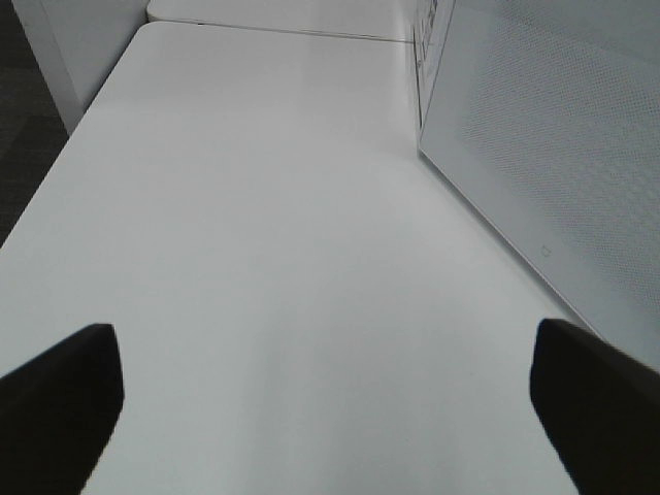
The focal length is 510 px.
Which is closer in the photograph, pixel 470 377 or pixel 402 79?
pixel 470 377

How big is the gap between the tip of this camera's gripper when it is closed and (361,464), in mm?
240

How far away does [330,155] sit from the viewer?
20.82 inches

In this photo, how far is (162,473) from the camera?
12.55 inches

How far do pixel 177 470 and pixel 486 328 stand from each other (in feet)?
0.79

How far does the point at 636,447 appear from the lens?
0.282 ft

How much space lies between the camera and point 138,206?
470mm

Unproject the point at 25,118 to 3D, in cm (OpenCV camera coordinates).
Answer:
(-111.3, -39.3, 189.0)

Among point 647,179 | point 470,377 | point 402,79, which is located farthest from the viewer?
point 402,79

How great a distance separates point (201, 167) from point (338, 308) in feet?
0.69

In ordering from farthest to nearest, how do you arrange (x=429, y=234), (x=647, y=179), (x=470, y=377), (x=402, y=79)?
1. (x=402, y=79)
2. (x=429, y=234)
3. (x=470, y=377)
4. (x=647, y=179)

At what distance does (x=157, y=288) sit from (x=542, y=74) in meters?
0.34

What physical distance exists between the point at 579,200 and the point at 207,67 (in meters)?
0.46

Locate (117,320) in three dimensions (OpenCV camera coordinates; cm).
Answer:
(-16.1, 7.2, 39.0)

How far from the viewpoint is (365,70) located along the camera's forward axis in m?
0.64

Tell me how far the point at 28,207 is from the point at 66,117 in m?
0.18

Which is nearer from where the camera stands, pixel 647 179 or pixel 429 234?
pixel 647 179

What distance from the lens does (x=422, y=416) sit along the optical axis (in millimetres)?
349

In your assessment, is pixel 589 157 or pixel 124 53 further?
pixel 124 53

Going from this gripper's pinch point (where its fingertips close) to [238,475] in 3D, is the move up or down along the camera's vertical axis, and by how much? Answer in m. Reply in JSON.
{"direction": "down", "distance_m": 0.124}

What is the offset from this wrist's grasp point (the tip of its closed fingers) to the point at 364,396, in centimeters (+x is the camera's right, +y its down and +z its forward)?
(2.6, 8.8, 23.6)

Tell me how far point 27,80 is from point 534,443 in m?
2.28

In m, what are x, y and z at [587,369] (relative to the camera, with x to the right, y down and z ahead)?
(0.050, 0.028, 0.100)

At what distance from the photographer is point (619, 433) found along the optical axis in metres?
0.09

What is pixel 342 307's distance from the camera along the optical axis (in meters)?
0.40

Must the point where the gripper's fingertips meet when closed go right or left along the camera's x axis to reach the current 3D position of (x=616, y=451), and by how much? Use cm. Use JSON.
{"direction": "right", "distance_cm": 5.2}

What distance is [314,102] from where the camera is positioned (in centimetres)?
59.1
